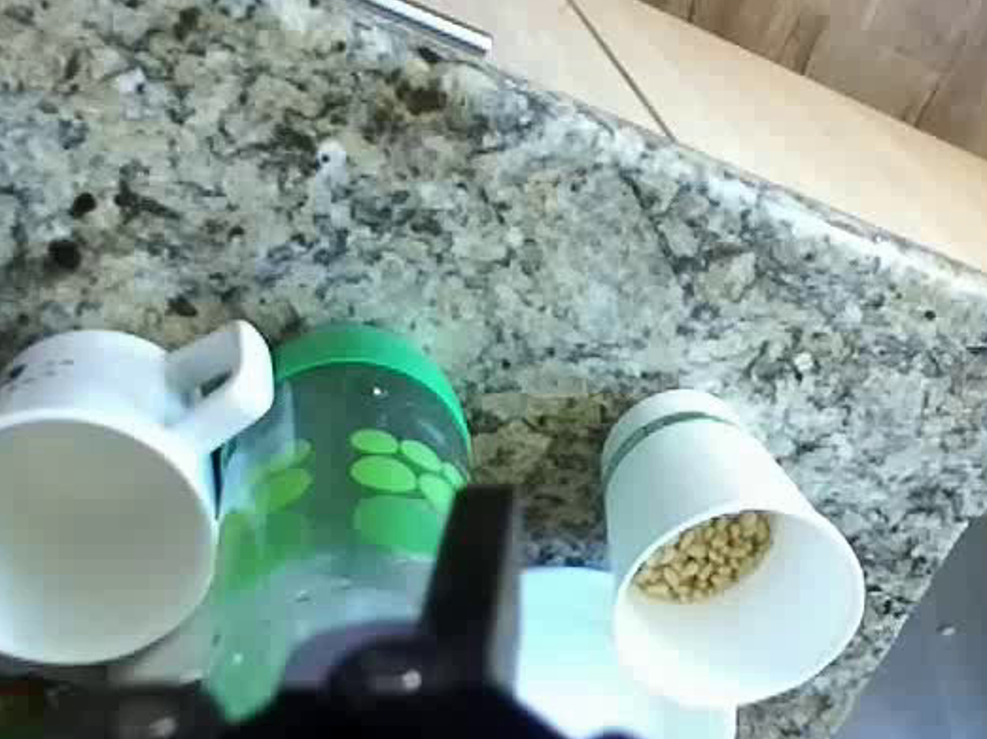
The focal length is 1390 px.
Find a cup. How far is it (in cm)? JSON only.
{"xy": [723, 649], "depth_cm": 53.0}
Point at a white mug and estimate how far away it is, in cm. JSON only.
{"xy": [59, 503], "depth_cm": 50.6}
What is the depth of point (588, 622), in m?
0.601
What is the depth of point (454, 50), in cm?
50.0
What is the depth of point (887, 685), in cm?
86.7
